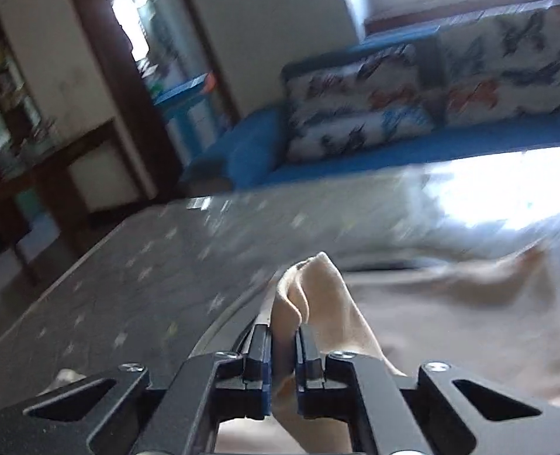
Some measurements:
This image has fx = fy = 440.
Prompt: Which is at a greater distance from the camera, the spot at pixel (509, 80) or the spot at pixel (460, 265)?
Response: the spot at pixel (509, 80)

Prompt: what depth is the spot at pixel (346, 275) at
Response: roughly 0.45 m

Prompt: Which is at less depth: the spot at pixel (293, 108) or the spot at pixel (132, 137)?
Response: the spot at pixel (293, 108)

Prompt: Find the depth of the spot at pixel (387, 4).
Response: roughly 2.26 m

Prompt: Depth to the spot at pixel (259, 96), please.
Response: roughly 2.27 m

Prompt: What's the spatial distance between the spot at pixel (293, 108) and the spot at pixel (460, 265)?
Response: roughly 1.70 m

